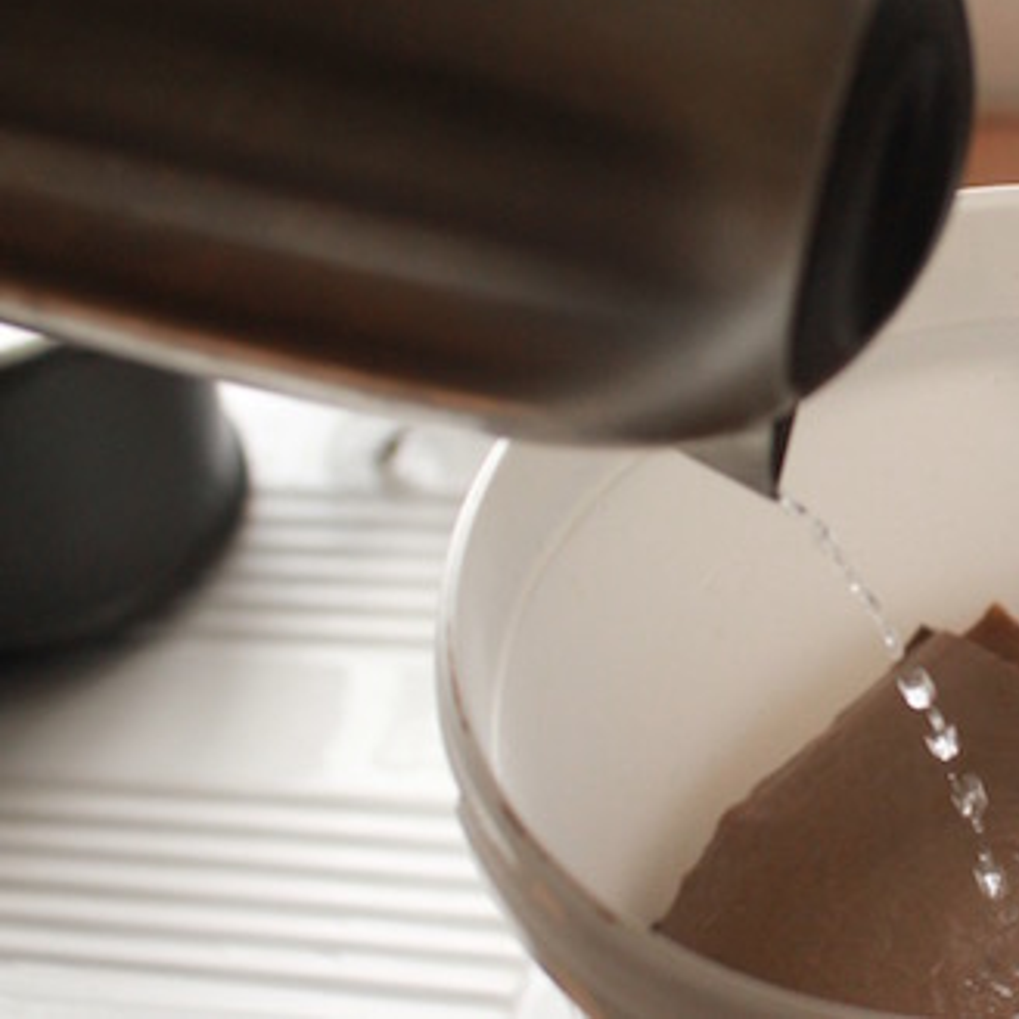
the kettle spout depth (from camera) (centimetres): 84
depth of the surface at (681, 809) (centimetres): 108
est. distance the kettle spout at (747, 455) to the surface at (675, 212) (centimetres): 13
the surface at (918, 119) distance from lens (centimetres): 76
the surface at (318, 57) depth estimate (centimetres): 73
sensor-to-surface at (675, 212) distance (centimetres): 73
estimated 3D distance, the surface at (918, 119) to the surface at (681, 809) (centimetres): 39
